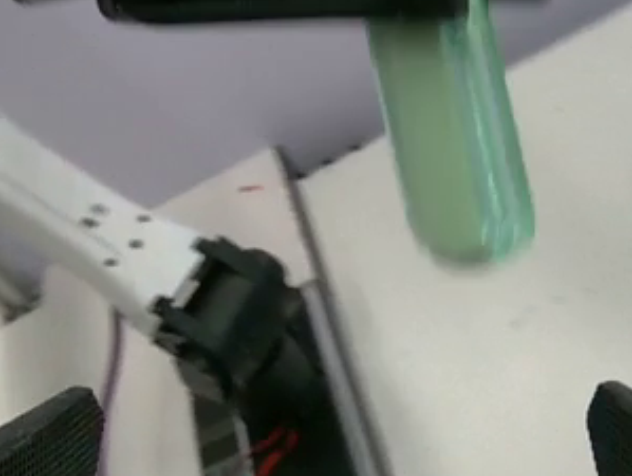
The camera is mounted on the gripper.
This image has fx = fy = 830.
**Question:** How distant is point (339, 66) from point (324, 278)? Measure in centimeters. Digits only.
**Answer:** 21.3

**Question:** Tell me the distance from the viewpoint to point (442, 149). Measure in centimeters. Digits only.
**Answer:** 14.2

**Question:** farther from camera: point (273, 7) or point (225, 142)?
**Answer:** point (225, 142)

**Question:** Find the distance between point (339, 66) and the camera. Measure in centimeters. Digits only.
**Answer:** 77.7

